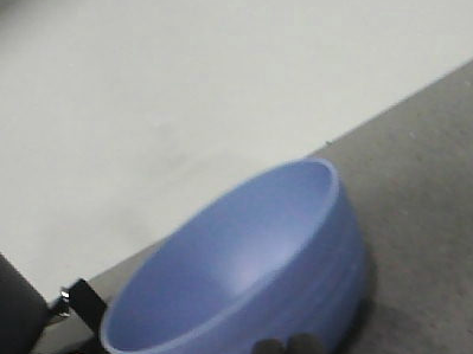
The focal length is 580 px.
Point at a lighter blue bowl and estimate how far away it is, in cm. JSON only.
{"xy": [243, 281], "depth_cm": 37.2}
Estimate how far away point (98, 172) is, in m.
0.618
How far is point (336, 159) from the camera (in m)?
0.527
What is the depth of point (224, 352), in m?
0.242
